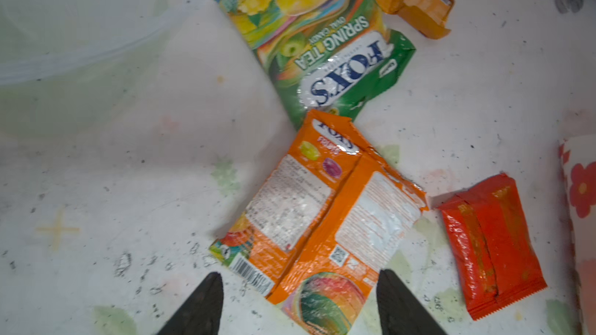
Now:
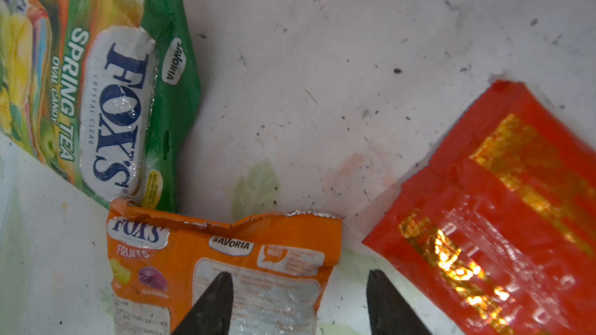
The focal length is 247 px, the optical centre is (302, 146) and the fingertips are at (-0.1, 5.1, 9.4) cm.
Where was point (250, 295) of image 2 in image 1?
[396, 202]
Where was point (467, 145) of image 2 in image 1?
[491, 189]
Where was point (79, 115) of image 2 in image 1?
[333, 53]
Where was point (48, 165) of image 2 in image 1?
[263, 54]
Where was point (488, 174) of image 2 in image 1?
[497, 202]
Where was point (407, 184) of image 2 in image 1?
[458, 193]
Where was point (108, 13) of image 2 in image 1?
[378, 24]
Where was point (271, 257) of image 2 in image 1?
[408, 190]
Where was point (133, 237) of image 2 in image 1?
[335, 138]
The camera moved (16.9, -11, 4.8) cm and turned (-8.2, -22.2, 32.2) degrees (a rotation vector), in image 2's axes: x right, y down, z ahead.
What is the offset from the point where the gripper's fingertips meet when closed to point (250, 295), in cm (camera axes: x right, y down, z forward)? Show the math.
Match in image 1: (396, 202)
Lens distortion: small
Corrected for the turn = (396, 202) rotated by (8.2, 22.2, -32.2) degrees = (537, 72)
Disparity in x = 537 - 250 = 287 px
Pixels from centre = 537 - 302 = 235 px
Depth = (focal length × move right - pixels from centre × move ahead) / disparity = (247 × 16.9 - 235 × 4.8) / 287 = (4174.3 - 1128) / 287 = 3046.3 / 287 = 10.6 cm
Right of the camera ≈ -2.2 cm
Down from the camera ≈ 6.0 cm
From the fingertips = (right, down, depth) - fingertips = (-2.2, 6.0, 10.6) - (-0.1, 5.1, 9.4) = (-2.1, 0.9, 1.2) cm
Between the fingers? maybe
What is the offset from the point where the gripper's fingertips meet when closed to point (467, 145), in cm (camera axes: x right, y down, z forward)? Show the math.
Match in image 1: (491, 189)
Lens distortion: small
Corrected for the turn = (491, 189) rotated by (8.2, 22.2, -32.2) degrees = (703, -40)
Disparity in x = 703 - 467 = 236 px
Pixels from centre = 703 - 302 = 401 px
Depth = (focal length × move right - pixels from centre × move ahead) / disparity = (247 × 16.9 - 401 × 4.8) / 236 = (4174.3 - 1924.8) / 236 = 2249.5 / 236 = 9.5 cm
Right of the camera = (x - centre x) × depth / focal length = (467 - 302) × 9.5 / 247 = 6.3 cm
Down from the camera = (y - centre y) × depth / focal length = (145 - 146) × 9.5 / 247 = 0.0 cm
From the fingertips = (right, down, depth) - fingertips = (6.3, 0.0, 9.5) - (-0.1, 5.1, 9.4) = (6.4, -5.1, 0.1) cm
Between the fingers? no
